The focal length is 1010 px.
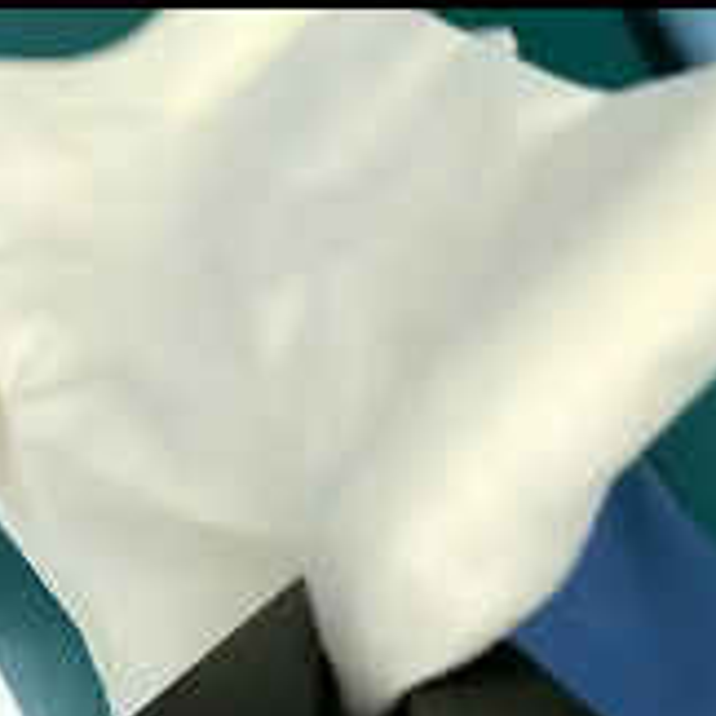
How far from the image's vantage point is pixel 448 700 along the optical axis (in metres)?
0.115

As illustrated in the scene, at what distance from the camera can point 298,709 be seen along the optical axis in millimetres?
117

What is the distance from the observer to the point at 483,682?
11.6cm

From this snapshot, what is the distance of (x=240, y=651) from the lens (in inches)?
4.83

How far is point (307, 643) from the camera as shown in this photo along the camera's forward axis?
13.1 centimetres
